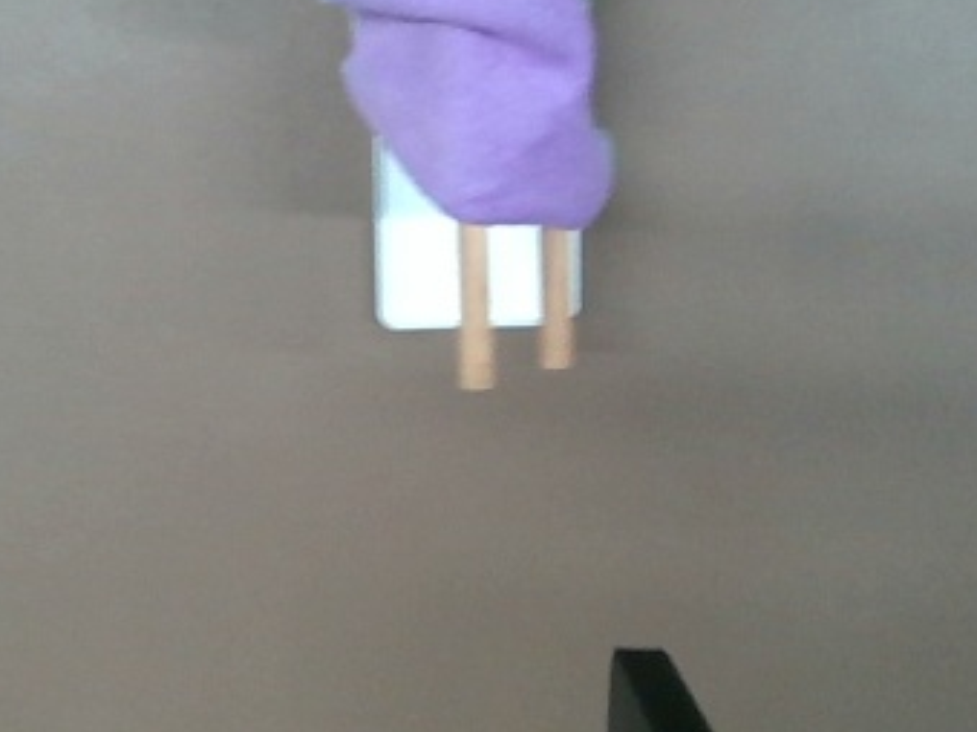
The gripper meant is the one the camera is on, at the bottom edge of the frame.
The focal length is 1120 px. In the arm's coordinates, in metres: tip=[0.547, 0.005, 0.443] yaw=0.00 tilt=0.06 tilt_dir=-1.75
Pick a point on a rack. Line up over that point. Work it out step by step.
Rack: pixel (416, 286)
Spot straight below the gripper: (345, 280)
Gap right in the picture ≈ 0.039 m
Gap up in the picture ≈ -0.003 m
Picture right, in the arm's axes = (cos(yaw), sin(yaw)) = (cos(0.00), sin(0.00)) = (1.000, 0.000)
Picture up, in the arm's axes = (-sin(yaw), cos(yaw)) = (0.000, 1.000)
Move = gap right * picture right + gap up * picture up = 0.039 * (1.000, 0.000) + (-0.003) * (0.000, 1.000) = (0.039, -0.003) m
New position = tip + move = (0.547, 0.005) + (0.039, -0.003) = (0.586, 0.002) m
Distance to move = sqrt(0.039^2 + (-0.003)^2) = 0.039 m
Lined up before moving (within 0.02 m)? 0.039 >= 0.02, so no
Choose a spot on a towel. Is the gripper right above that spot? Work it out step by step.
Towel: pixel (485, 90)
Spot straight below the gripper: (345, 280)
Gap right in the picture ≈ 0.062 m
Gap up in the picture ≈ 0.097 m
Picture right, in the arm's axes = (cos(yaw), sin(yaw)) = (cos(0.00), sin(0.00)) = (1.000, 0.000)
Picture up, in the arm's axes = (-sin(yaw), cos(yaw)) = (0.000, 1.000)
Move = gap right * picture right + gap up * picture up = 0.062 * (1.000, 0.000) + 0.097 * (0.000, 1.000) = (0.062, 0.097) m
New position = tip + move = (0.547, 0.005) + (0.062, 0.097) = (0.609, 0.102) m
Distance to move = sqrt(0.062^2 + 0.097^2) = 0.115 m
Lined up (within 0.02 m)? 0.115 >= 0.02, so no
